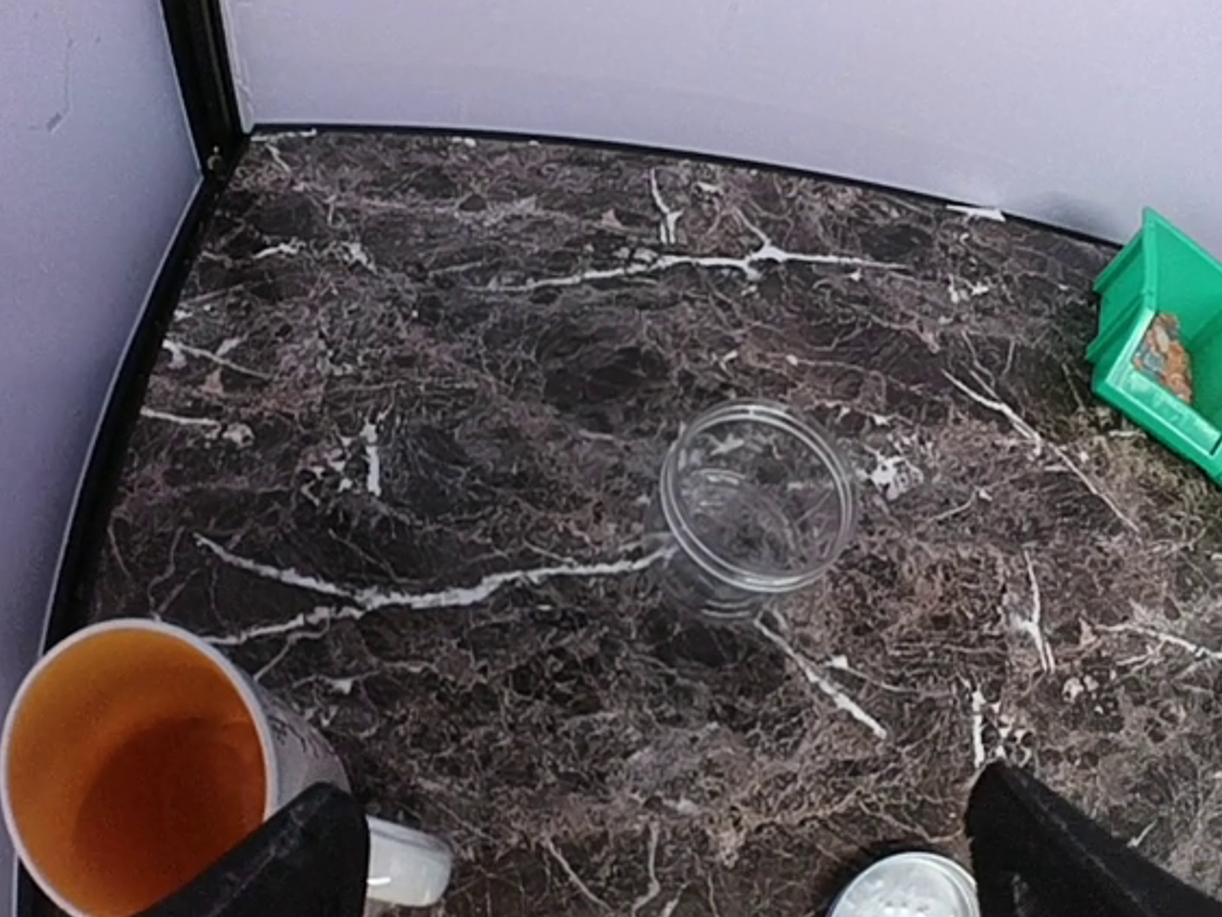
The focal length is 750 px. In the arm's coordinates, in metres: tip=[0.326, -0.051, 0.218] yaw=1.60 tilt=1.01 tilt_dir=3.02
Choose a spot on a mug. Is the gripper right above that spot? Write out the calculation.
Mug: at (144, 757)
Spot straight below the gripper: (545, 851)
Gap right in the picture ≈ -0.160 m
Gap up in the picture ≈ 0.013 m
Picture right, in the arm's axes = (cos(yaw), sin(yaw)) = (cos(1.60), sin(1.60)) = (-0.029, 1.000)
Picture up, in the arm's axes = (-sin(yaw), cos(yaw)) = (-1.000, -0.029)
Move = gap right × picture right + gap up × picture up = -0.160 × (-0.029, 1.000) + 0.013 × (-1.000, -0.029) = (-0.008, -0.160) m
Target = tip + move = (0.326, -0.051) + (-0.008, -0.160) = (0.318, -0.211) m
Length of the move = √((-0.008)² + (-0.160)²) = 0.160 m
Lined up (within 0.02 m)? 0.160 ≥ 0.02, so no
